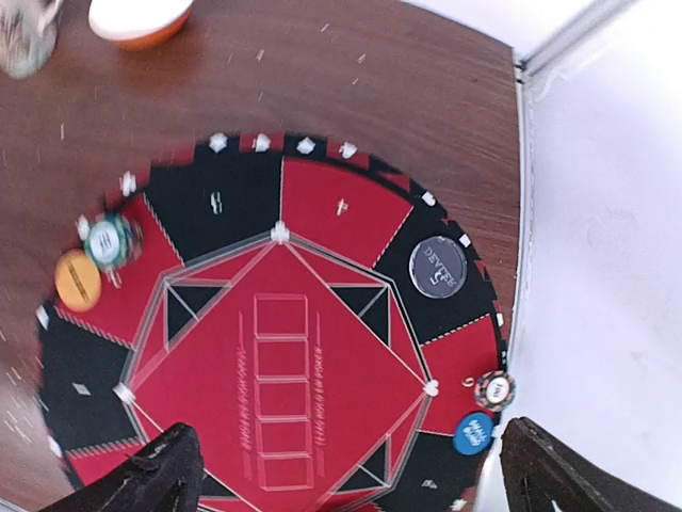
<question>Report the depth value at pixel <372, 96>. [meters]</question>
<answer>0.365</answer>
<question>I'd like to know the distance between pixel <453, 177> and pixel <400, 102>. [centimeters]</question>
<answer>10.1</answer>
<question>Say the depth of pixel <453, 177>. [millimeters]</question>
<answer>375</answer>
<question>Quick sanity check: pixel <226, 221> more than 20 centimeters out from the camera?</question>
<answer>Yes</answer>
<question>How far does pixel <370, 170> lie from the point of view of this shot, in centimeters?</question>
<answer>35.0</answer>
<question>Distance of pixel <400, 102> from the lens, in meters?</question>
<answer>0.373</answer>
